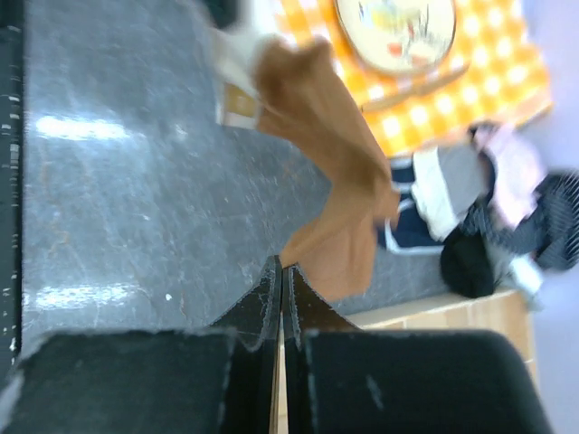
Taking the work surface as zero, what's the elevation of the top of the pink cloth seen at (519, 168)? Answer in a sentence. Measured up from the work surface, the highest point of the pink cloth seen at (519, 168) is at 7.8 cm.
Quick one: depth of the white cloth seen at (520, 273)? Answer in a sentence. In this image, the depth of the white cloth seen at (520, 273) is roughly 52.3 cm.
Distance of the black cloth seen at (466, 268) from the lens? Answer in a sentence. Measured from the camera, the black cloth seen at (466, 268) is 50.3 cm away.
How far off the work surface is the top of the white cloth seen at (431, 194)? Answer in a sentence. Measured up from the work surface, the highest point of the white cloth seen at (431, 194) is at 5.0 cm.
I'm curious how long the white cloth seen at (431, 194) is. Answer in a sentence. Based on the photo, the length of the white cloth seen at (431, 194) is estimated at 12.9 cm.
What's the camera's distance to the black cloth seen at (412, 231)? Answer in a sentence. From the viewpoint of this photo, the black cloth seen at (412, 231) is 51.5 cm away.
